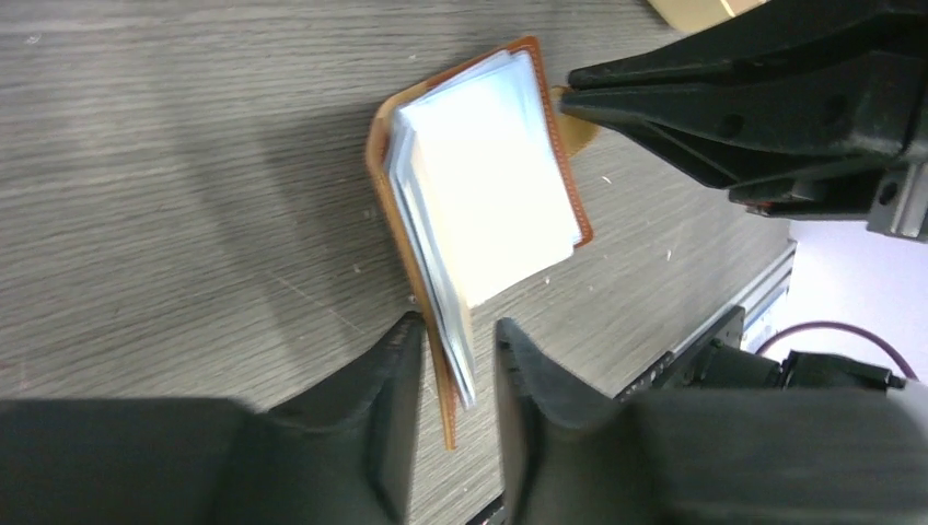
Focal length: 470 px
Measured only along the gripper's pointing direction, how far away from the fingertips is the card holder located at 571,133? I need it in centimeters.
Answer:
11.9cm
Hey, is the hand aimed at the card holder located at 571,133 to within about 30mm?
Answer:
nope
